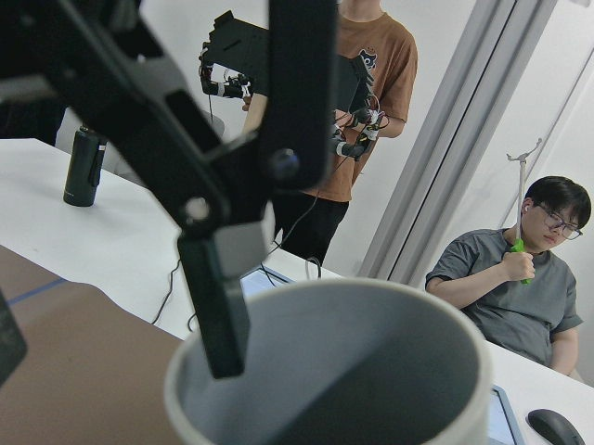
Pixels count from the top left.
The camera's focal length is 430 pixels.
If I'm looking through this camera, how far away is point (355,34)? Answer: Somewhere near 1.436 meters.
Report the depth value at point (127,273). Answer: Around 0.859 meters.
Which object lies further away from the lens, point (344,292) or point (574,325)? Answer: It's point (574,325).
How much extra depth does point (206,400) have over point (245,244)? Answer: 0.021 meters behind.
Looking at this photo, what's the depth of point (561,318)? Answer: It's 1.444 meters away.
distance from point (127,273) to point (561,318)? Answer: Roughly 1.381 meters in a straight line.
Could you tell me how far apart point (245,244) and point (344,292) really are? Answer: About 0.060 meters, straight-line.
